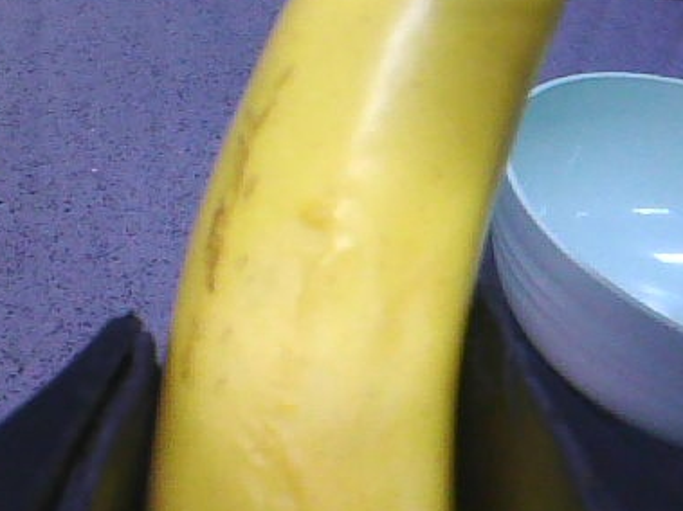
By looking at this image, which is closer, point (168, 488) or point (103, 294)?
point (168, 488)

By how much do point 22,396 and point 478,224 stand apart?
276 mm

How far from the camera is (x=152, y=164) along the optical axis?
466 mm

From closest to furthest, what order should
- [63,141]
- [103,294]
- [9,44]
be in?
[103,294] < [63,141] < [9,44]

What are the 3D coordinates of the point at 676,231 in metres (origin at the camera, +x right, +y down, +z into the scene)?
(0.172, -0.013, 0.459)

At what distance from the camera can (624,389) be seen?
0.333 meters

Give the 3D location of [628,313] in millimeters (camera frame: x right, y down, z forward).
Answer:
(97, 20, 306)

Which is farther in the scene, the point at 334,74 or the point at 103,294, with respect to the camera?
the point at 103,294

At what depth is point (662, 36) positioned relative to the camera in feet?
2.392

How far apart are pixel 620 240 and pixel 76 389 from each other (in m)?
0.399

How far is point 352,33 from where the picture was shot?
105mm

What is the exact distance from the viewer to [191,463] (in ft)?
0.331

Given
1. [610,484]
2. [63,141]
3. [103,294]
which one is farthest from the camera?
[63,141]

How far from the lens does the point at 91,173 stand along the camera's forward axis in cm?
45.1

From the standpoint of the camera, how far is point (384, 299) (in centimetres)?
10.1

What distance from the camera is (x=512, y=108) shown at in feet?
0.369

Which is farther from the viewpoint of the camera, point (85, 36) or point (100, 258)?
point (85, 36)

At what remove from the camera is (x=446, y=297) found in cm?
10.6

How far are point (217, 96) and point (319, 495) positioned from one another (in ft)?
1.498

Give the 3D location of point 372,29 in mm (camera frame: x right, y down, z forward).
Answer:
(4, -27, 104)

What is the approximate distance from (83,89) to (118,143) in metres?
0.056

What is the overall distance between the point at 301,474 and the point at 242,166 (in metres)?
0.036

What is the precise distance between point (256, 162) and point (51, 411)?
3.6 centimetres
